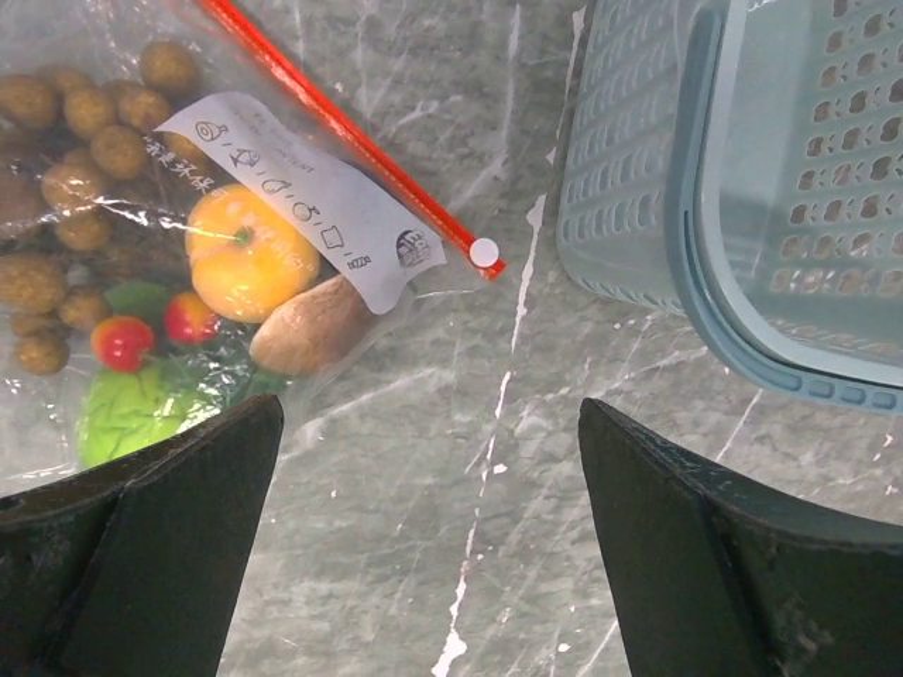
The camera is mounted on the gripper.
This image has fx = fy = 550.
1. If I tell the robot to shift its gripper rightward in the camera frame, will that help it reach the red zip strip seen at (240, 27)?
no
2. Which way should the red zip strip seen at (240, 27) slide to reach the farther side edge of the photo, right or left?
right
